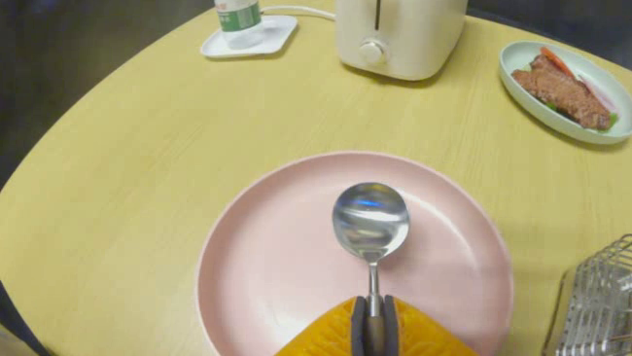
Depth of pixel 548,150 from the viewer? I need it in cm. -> 26.1
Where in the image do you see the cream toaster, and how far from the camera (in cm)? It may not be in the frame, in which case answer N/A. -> 401,13, 26.4 centimetres
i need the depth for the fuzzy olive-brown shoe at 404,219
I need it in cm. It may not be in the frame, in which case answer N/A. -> N/A
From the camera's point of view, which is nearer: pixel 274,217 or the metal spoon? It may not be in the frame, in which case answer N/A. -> metal spoon
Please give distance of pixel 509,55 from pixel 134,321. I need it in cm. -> 53.8
